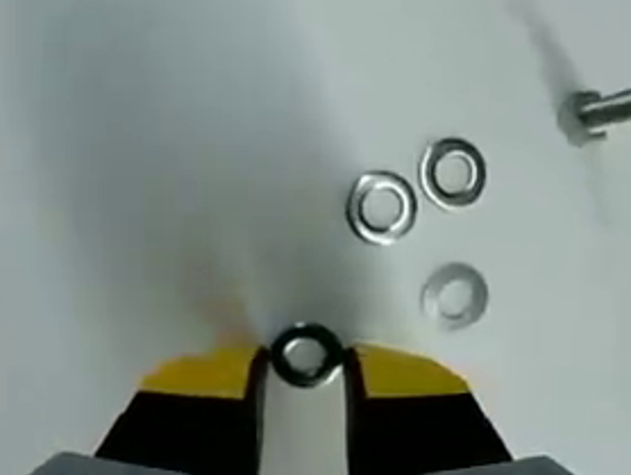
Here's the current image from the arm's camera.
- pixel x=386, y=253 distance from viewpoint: 12.7 centimeters
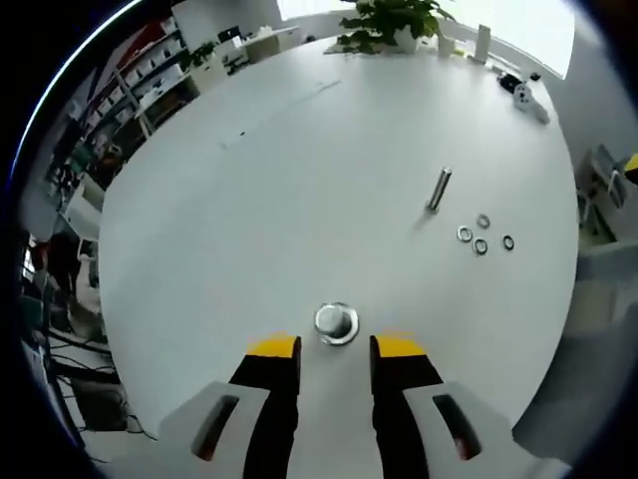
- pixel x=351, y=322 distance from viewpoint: 16.8 centimeters
